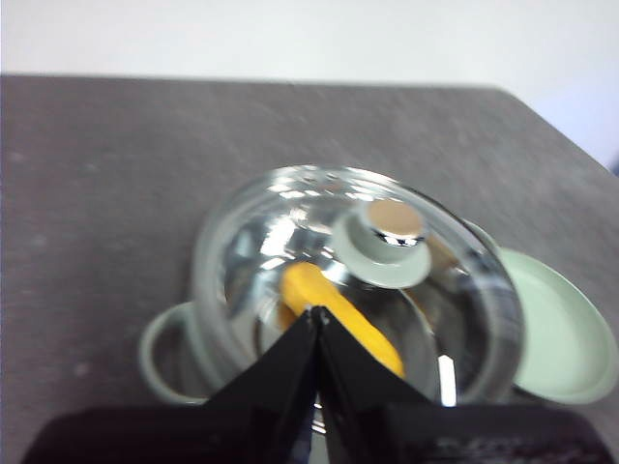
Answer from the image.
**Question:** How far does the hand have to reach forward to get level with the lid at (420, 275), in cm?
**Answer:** 13.9

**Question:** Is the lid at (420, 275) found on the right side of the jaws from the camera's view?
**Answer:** yes

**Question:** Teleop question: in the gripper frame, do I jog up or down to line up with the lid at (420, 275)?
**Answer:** down

